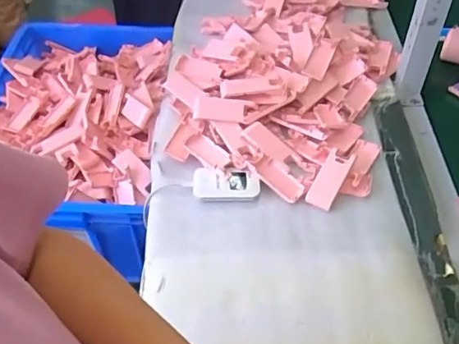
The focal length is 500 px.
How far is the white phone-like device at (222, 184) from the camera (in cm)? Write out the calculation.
Opposite edges: (192, 183), (260, 184)
Actual size ≈ 10.0 cm
Size in the image = √((260 − 192)² + (184 − 183)²) = 68 px
Depth = focal length × actual size / size in the image = 500 × 10.0 / 68 = 73.5 cm
